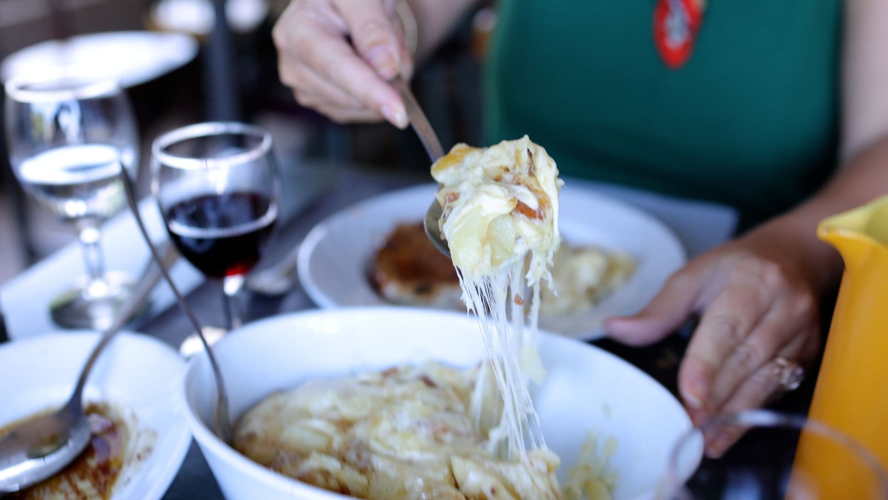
Operator: Does the white plate at (578, 227) or the metal spoon at (189, 313) sit farther from the camera?
Robot: white plate
Operator: Who is nearer to the camera, the wine glass at (75, 172) or the melted cheese at (498, 275)?
Robot: melted cheese
Operator: Is pixel (845, 384) farther from the camera than pixel (329, 398)?
Robot: No.
Operator: At what distance from the camera does the food on plate at (389, 437) appear? I need it in centimetres.
Robot: 54.6
Operator: In terms of depth, which comes first from the camera: pixel (550, 9) or pixel (465, 211)?
Robot: pixel (465, 211)
Operator: Distance of the food on plate at (389, 437) relative to the metal spoon at (189, 313)? I need it in centimetres.
Robot: 13.3
Operator: Distance of pixel (465, 211) relative to the white plate at (578, 227)? I need it in centimetres.
Robot: 35.6
Operator: Roughly how far is the melted cheese at (498, 275) from the wine glass at (75, 172) in the actual scene? I need it in centimetres.
Robot: 32.2
